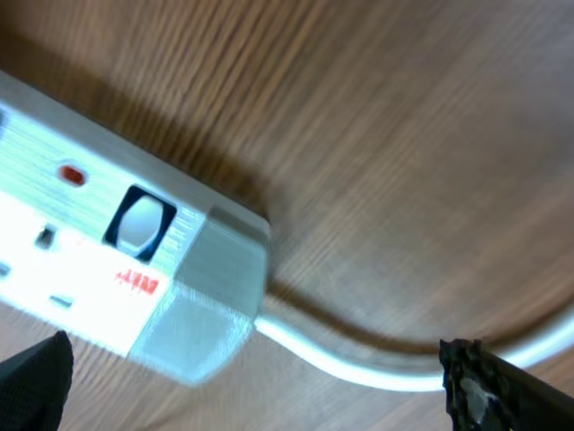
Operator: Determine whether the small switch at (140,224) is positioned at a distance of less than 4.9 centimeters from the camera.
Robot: Nope
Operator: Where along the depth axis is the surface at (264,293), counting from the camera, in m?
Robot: 0.150 meters from the camera.
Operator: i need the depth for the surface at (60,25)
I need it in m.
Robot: The camera is 0.107 meters from the surface at (60,25).
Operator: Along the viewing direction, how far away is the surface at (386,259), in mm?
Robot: 141 millimeters from the camera.
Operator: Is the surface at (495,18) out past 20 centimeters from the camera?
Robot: Nope
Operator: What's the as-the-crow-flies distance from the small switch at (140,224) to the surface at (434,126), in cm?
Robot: About 9.2 centimeters.
